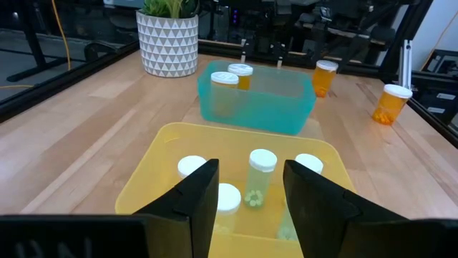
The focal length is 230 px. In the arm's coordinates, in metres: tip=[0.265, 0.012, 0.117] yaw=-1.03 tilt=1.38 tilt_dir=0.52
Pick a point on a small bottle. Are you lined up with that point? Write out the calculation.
Small bottle: at (262, 158)
Where the gripper would land, going straight down: below the image
Gap right in the image ~ 0.028 m
Gap up in the image ~ 0.097 m
Image right, in the arm's axes = (cos(yaw), sin(yaw)) = (cos(-1.03), sin(-1.03)) = (0.515, -0.857)
Image up, in the arm's axes = (-sin(yaw), cos(yaw)) = (0.857, 0.515)
Move = gap right * image right + gap up * image up = 0.028 * (0.515, -0.857) + 0.097 * (0.857, 0.515) = (0.098, 0.026) m
Target = tip + move = (0.265, 0.012) + (0.098, 0.026) = (0.363, 0.038) m
Distance to move = sqrt(0.098**2 + 0.026**2) = 0.101 m
Lined up (within 0.02 m)? 0.101 >= 0.02, so no
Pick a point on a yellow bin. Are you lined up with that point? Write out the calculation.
Yellow bin: at (183, 140)
Where the gripper would land, going straight down: below the image
Gap right in the image ~ -0.056 m
Gap up in the image ~ 0.136 m
Image right, in the arm's axes = (cos(yaw), sin(yaw)) = (cos(-1.03), sin(-1.03)) = (0.515, -0.857)
Image up, in the arm's axes = (-sin(yaw), cos(yaw)) = (0.857, 0.515)
Move = gap right * image right + gap up * image up = -0.056 * (0.515, -0.857) + 0.136 * (0.857, 0.515) = (0.088, 0.118) m
Target = tip + move = (0.265, 0.012) + (0.088, 0.118) = (0.353, 0.130) m
Distance to move = sqrt(0.088**2 + 0.118**2) = 0.147 m
Lined up (within 0.02 m)? 0.147 >= 0.02, so no
